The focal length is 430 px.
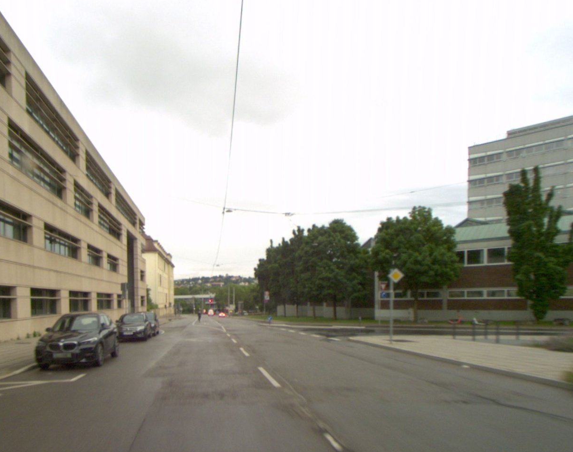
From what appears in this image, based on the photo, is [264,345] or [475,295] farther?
[475,295]

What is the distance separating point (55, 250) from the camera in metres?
28.0

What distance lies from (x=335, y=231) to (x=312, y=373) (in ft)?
147

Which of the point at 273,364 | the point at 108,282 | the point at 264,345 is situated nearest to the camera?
the point at 273,364

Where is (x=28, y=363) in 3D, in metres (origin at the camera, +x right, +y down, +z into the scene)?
(-8.10, 4.17, 11.74)

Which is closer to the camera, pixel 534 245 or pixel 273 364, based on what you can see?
pixel 273 364

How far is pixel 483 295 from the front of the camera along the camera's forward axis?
46.2 metres

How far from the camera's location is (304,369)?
34.4 ft

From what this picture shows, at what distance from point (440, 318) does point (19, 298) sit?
41.0m

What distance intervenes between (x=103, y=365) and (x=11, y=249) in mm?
12582

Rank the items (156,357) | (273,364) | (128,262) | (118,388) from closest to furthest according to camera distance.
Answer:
(118,388)
(273,364)
(156,357)
(128,262)

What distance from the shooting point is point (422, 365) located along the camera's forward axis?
1213 cm

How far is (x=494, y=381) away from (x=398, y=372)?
77.3 inches

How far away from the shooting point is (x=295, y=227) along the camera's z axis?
6595 cm

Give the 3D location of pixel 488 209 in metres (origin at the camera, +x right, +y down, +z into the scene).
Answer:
(30.48, -1.56, 76.96)

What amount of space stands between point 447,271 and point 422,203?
756 cm

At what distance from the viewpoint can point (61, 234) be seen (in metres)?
29.5

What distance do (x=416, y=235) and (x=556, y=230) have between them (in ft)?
32.9

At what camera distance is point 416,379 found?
971 cm

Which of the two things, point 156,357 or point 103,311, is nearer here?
point 156,357

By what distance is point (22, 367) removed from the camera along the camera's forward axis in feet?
36.1

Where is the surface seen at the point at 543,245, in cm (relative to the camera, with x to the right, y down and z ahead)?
(1984, 204, 3939)

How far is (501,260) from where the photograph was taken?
50.2 metres
